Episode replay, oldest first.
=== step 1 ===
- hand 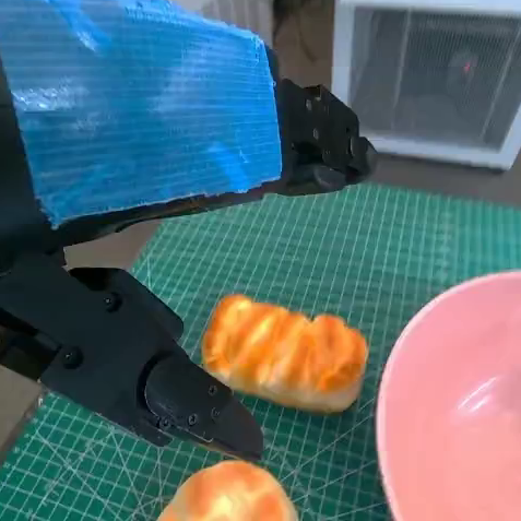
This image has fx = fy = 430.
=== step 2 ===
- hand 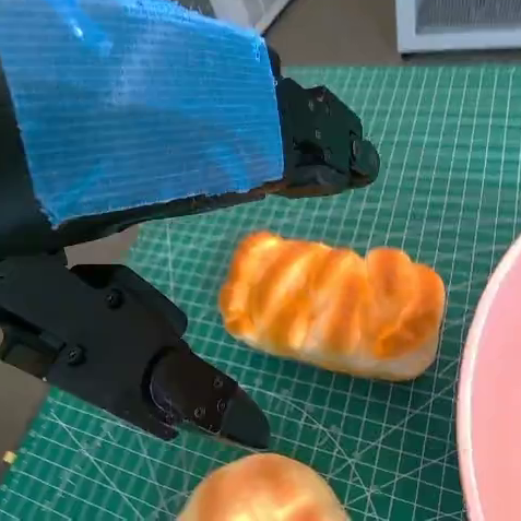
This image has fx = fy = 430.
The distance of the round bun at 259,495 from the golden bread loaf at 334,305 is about 8.3 cm.
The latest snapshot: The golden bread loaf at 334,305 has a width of 5.7 cm.
